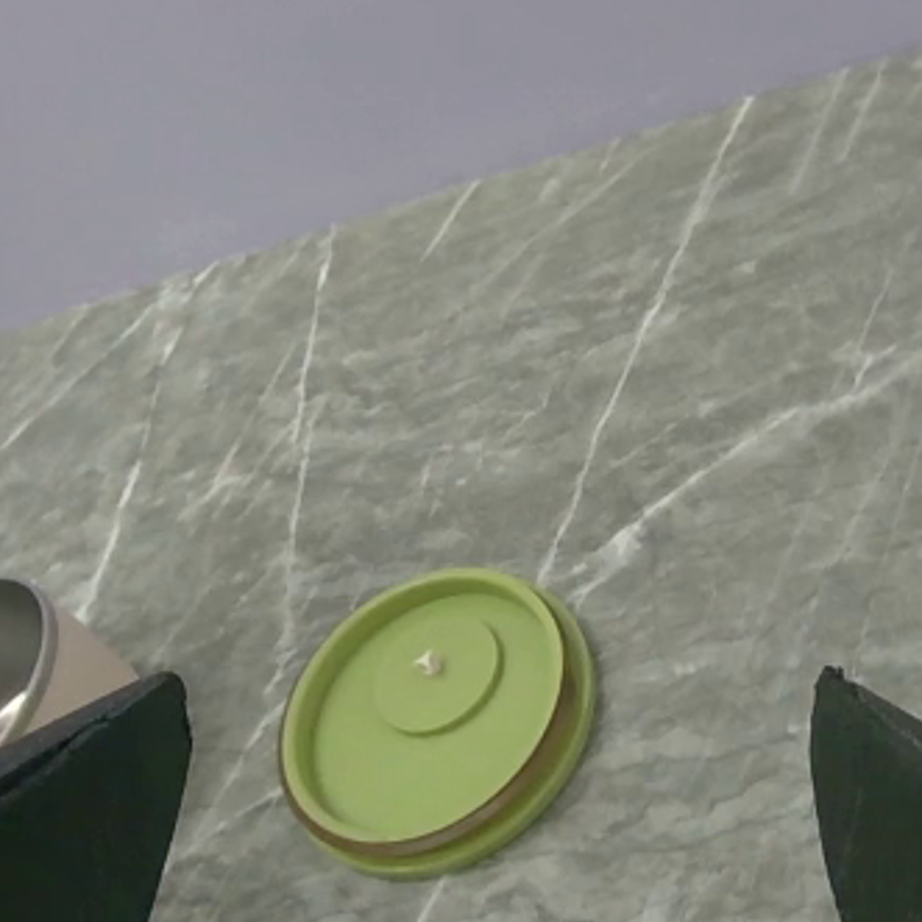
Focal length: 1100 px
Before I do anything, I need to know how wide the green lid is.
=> 107 mm
